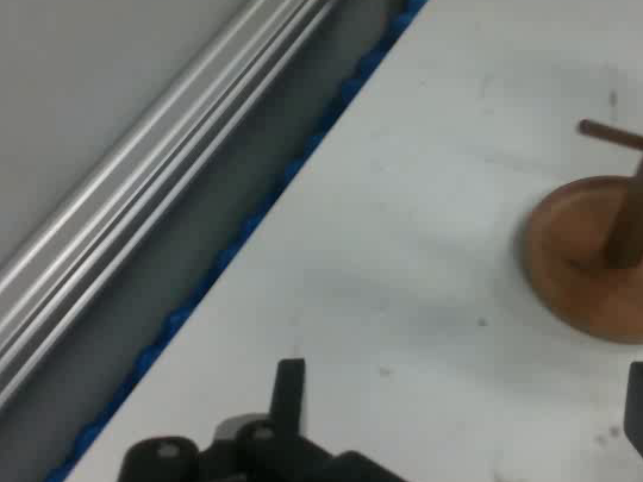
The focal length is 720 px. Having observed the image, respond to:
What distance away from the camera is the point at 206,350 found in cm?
56.1

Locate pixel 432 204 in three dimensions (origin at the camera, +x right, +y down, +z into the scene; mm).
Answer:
(97, -32, 625)

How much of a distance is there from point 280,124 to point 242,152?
9.7cm

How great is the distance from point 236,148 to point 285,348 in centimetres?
40.9

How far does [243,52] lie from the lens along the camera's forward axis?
32.12 inches

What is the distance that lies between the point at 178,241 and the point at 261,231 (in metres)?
0.263

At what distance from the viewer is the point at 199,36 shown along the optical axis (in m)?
0.802

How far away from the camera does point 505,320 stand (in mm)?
554

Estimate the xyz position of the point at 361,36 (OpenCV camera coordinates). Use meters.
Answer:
(0.063, -0.325, 1.148)

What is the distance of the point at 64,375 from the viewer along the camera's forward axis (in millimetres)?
753

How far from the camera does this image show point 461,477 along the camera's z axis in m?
0.489

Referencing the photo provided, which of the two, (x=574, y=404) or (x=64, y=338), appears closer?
(x=574, y=404)

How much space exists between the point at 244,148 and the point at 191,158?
16.8 cm

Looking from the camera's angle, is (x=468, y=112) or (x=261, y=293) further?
(x=468, y=112)

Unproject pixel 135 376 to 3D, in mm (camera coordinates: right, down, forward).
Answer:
(-224, 164, 876)

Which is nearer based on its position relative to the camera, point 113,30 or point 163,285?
point 113,30

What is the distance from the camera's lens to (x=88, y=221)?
2.266 feet

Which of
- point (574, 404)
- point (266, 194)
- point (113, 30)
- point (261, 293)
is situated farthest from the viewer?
point (266, 194)

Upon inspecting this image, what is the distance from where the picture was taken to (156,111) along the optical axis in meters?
0.757

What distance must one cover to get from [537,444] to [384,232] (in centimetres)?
21.1

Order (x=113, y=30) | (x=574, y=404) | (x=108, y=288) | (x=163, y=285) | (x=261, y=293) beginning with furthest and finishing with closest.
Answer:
1. (x=163, y=285)
2. (x=108, y=288)
3. (x=113, y=30)
4. (x=261, y=293)
5. (x=574, y=404)

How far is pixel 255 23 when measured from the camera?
0.838m

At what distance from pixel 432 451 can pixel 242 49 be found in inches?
20.16
